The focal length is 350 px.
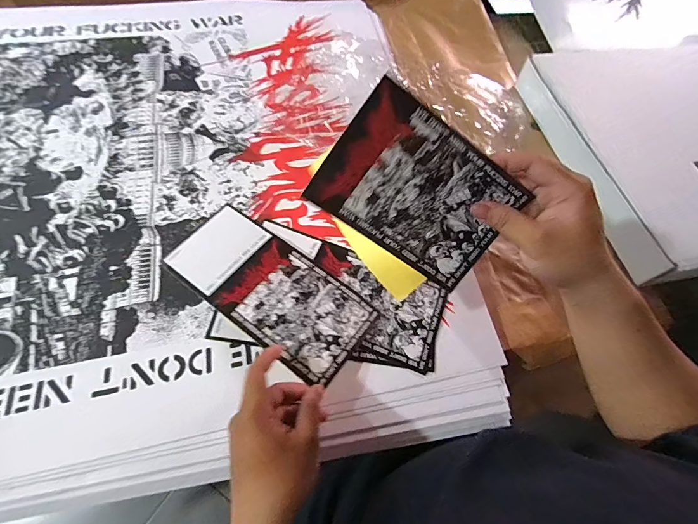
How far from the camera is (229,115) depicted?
0.480 metres

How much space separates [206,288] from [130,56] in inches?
16.51

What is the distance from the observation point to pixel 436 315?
1.201 feet

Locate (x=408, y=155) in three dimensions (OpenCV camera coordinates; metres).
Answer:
(0.043, -0.077, 0.251)

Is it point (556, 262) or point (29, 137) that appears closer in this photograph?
point (556, 262)

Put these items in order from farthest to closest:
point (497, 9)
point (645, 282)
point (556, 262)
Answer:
point (497, 9)
point (645, 282)
point (556, 262)

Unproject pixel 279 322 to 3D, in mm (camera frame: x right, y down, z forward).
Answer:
(-67, 58, 342)

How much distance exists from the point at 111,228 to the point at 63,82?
0.904 feet

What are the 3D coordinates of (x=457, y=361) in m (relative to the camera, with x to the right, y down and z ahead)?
(0.108, 0.099, 0.352)

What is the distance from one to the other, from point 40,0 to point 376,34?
55.0 centimetres

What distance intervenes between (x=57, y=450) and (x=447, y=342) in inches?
14.04

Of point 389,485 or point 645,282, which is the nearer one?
point 389,485

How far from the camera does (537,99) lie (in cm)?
51.9

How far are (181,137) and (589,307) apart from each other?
18.99 inches

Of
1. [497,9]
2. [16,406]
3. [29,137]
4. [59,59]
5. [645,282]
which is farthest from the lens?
[497,9]

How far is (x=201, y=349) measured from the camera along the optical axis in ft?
1.115

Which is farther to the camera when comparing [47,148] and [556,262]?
[47,148]

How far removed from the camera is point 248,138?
1.514ft

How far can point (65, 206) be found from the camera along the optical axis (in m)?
0.403

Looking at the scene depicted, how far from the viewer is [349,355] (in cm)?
33.4

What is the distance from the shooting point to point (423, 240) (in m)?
0.284

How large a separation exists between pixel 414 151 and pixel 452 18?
21.39 inches

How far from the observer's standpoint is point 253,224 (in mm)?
403
